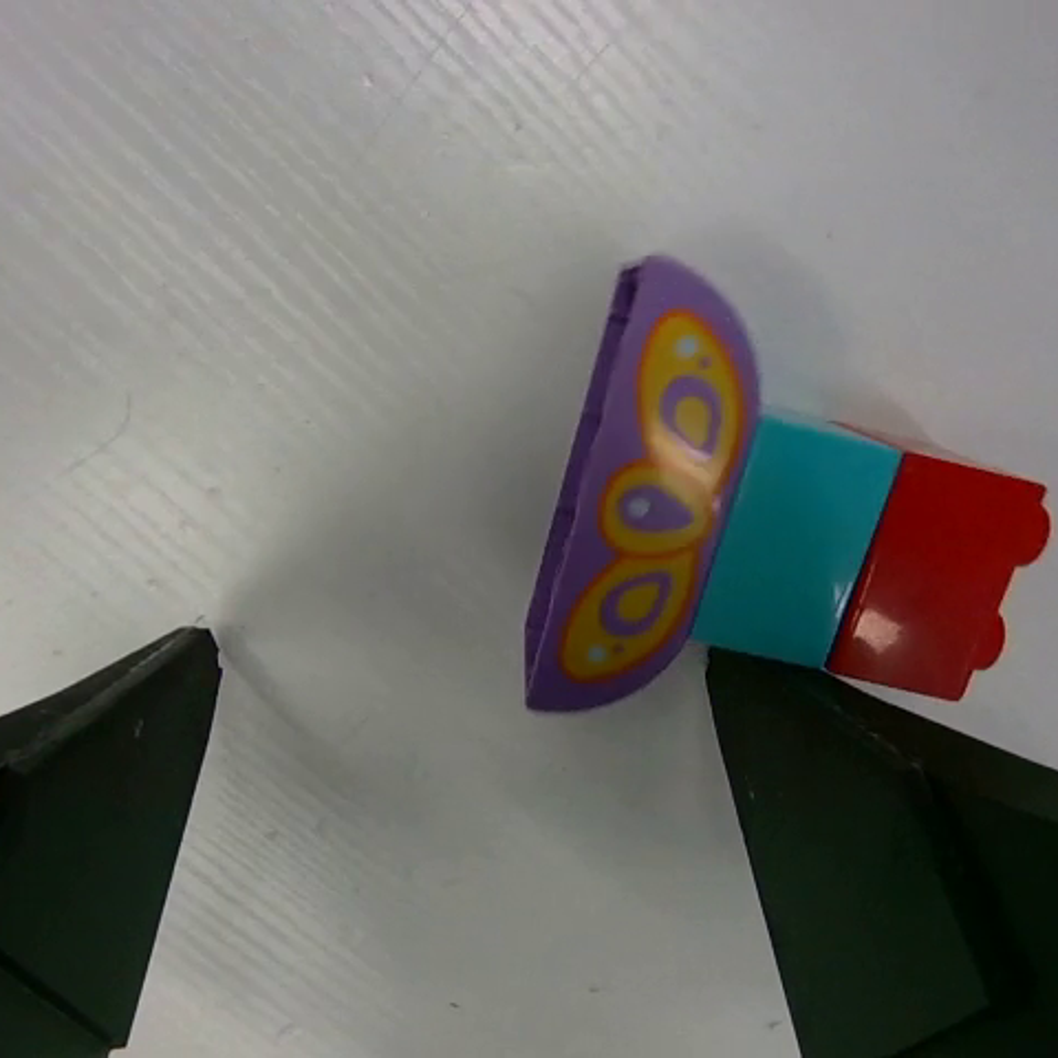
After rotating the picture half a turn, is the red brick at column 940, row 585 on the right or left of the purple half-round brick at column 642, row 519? Left.
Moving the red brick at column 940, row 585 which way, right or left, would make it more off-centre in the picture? Right.
